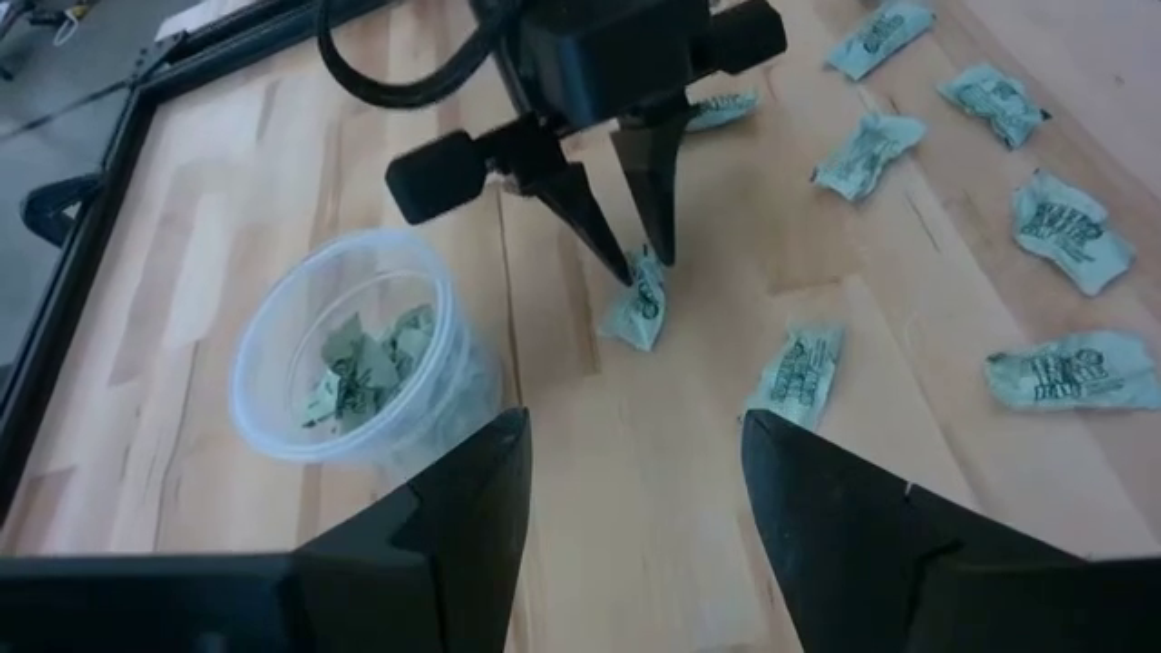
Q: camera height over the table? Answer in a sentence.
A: It's 25.3 cm up.
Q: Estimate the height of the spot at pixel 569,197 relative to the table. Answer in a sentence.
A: It's 6.5 cm up.
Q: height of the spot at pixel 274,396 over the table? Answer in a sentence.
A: Its height is 6.7 cm.
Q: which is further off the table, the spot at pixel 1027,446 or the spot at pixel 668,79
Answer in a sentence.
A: It's the spot at pixel 668,79.
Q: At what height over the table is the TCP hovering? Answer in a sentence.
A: The drop is 15.0 cm.
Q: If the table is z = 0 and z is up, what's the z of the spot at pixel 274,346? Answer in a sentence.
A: It's 7.3 cm up.
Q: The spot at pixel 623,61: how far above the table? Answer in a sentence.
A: It's 12.9 cm up.
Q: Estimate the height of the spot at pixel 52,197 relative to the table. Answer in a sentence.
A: It's 3.0 cm up.
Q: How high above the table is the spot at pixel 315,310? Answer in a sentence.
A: Its height is 6.8 cm.
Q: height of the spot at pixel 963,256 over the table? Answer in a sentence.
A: Its height is 0.0 cm.
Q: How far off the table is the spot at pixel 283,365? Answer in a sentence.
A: It's 6.6 cm up.
